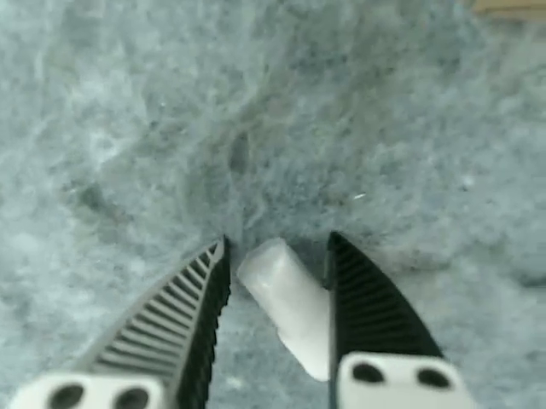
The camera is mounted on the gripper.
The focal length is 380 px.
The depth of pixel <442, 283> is 13.3 centimetres.
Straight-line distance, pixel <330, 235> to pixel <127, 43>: 8.2 centimetres.
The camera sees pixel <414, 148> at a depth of 11.5 centimetres.
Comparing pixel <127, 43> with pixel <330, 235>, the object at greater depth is pixel <330, 235>.
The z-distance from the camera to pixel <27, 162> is 11.9 centimetres.
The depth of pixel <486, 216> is 12.3 centimetres.
